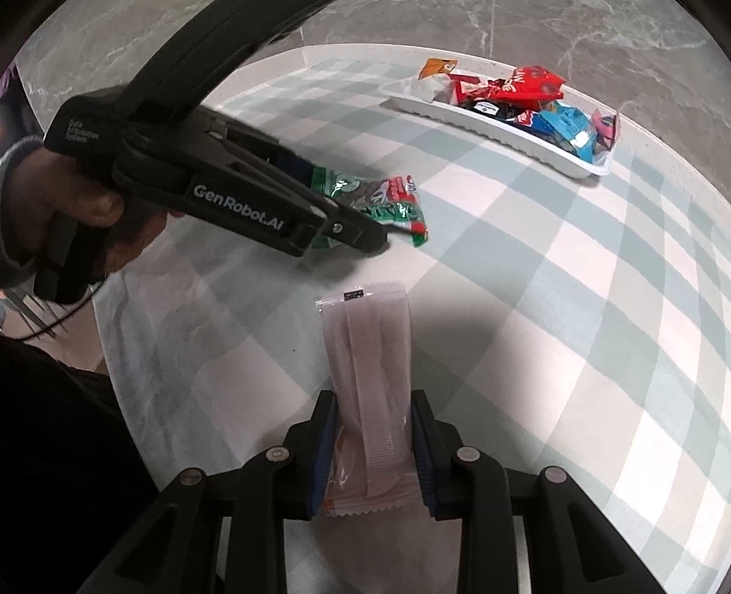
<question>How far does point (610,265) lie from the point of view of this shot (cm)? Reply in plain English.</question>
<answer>The camera depth at point (610,265) is 16.0 centimeters.</answer>
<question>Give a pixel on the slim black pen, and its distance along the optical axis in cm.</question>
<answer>I can't spot any slim black pen.</answer>
